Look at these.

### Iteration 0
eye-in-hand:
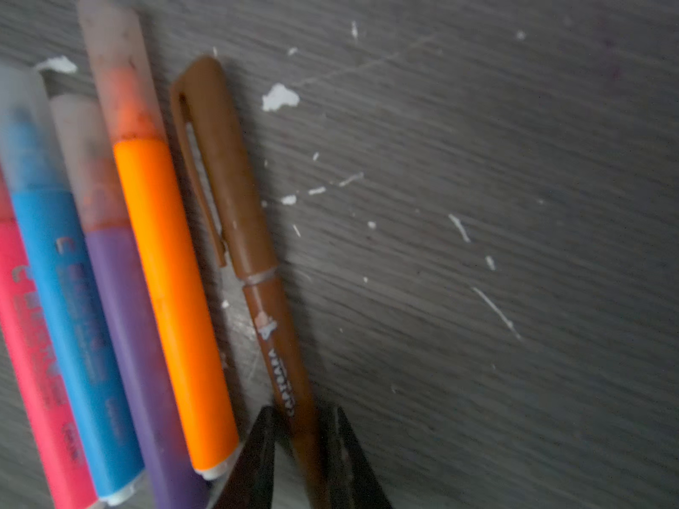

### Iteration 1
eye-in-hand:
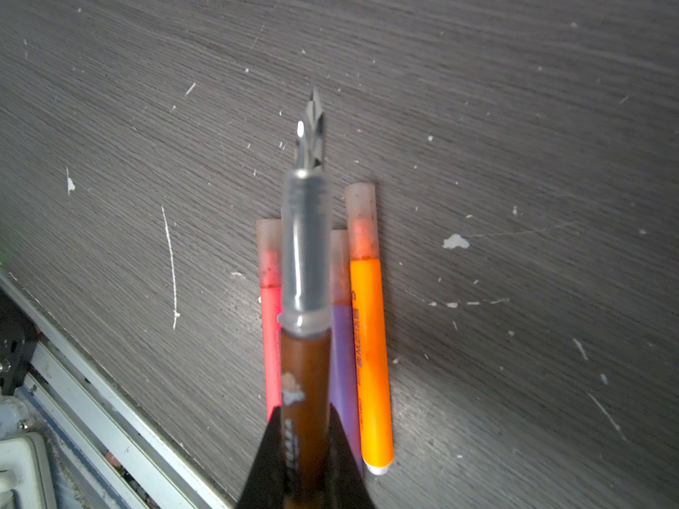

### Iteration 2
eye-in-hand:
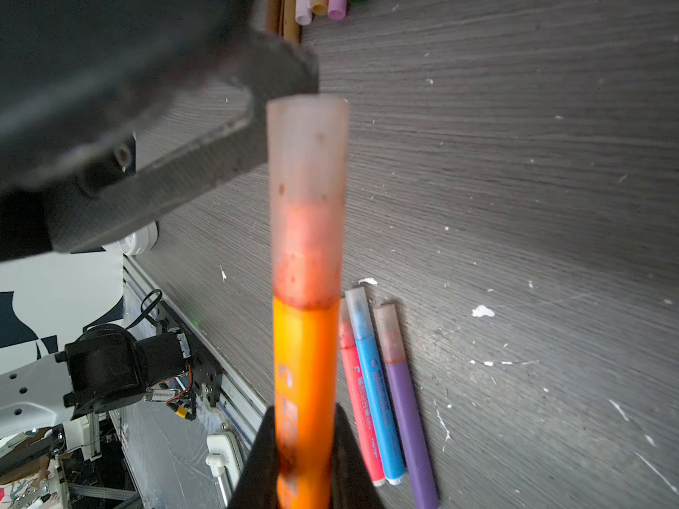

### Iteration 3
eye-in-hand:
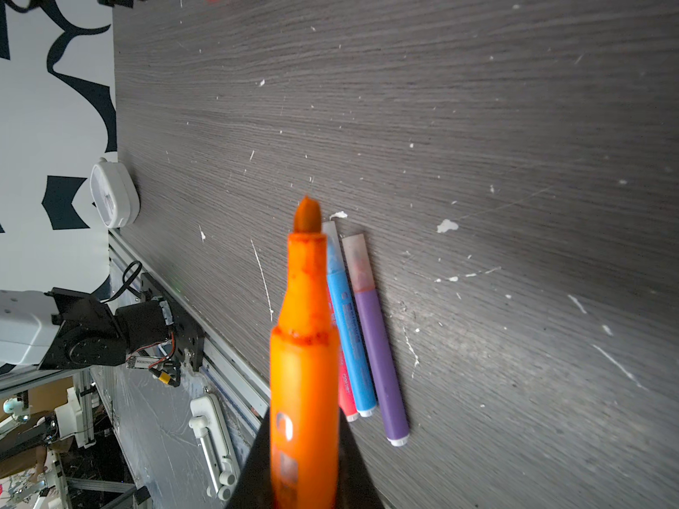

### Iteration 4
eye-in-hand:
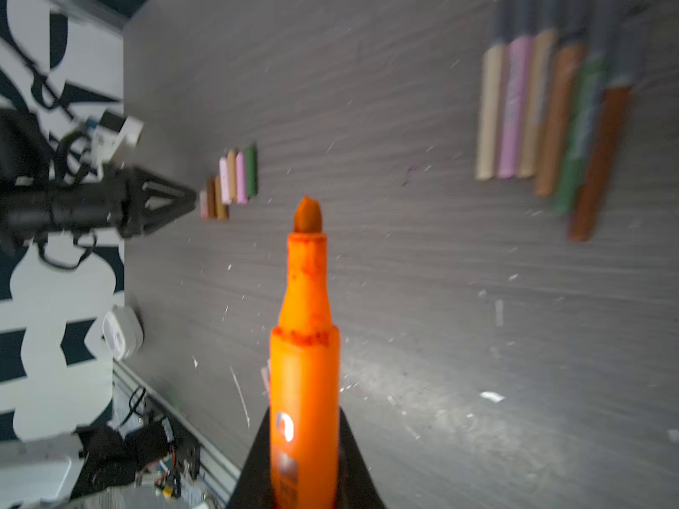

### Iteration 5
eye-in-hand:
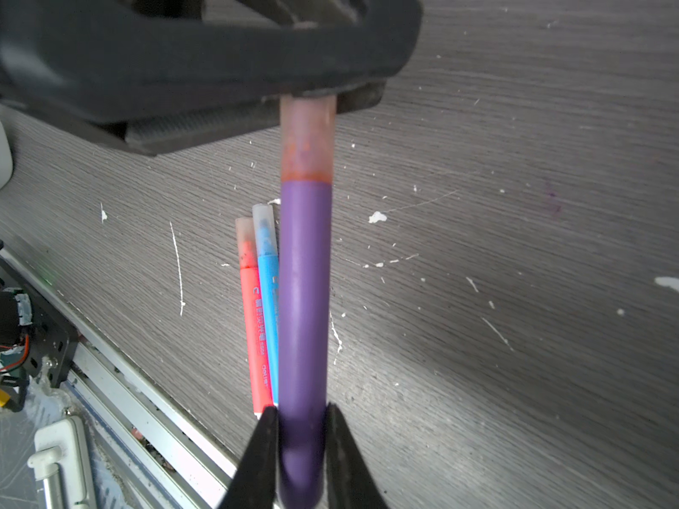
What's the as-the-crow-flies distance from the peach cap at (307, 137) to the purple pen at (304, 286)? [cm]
Somewhere around 3.8 cm.

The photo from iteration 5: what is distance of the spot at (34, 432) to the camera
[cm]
Maybe 27.0 cm.

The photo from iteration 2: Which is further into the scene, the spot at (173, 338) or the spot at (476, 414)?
Looks like the spot at (173, 338).

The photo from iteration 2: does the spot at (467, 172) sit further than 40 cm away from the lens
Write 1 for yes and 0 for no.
0

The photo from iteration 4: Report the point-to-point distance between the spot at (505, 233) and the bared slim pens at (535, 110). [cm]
They're about 7.2 cm apart.

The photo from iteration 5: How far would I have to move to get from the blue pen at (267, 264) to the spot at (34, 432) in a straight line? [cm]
They're about 34.1 cm apart.

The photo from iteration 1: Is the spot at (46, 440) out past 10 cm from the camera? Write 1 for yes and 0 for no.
1

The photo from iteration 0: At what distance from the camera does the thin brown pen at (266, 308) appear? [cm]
Close to 7.9 cm.

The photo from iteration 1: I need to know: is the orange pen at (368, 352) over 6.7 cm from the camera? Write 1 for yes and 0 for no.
1

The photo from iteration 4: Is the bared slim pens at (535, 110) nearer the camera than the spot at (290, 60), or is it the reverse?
The bared slim pens at (535, 110).

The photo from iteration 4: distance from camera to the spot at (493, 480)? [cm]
I'd estimate 21.9 cm.

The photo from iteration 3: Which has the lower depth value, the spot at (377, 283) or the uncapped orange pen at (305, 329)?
The uncapped orange pen at (305, 329), it seems.

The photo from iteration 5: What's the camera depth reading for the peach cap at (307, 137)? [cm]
It's 7.6 cm away.

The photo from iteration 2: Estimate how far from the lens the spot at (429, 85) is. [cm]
The depth is 18.1 cm.

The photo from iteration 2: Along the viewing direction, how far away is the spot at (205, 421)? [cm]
Close to 39.4 cm.

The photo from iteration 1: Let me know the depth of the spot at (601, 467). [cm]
About 13.4 cm from the camera.

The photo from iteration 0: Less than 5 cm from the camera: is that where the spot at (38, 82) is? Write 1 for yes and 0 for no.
0

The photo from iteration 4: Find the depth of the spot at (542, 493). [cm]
Roughly 20.4 cm from the viewpoint.

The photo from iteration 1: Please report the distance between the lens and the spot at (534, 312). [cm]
That's 13.9 cm.

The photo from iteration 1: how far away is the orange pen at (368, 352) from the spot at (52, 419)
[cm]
My estimate is 26.5 cm.

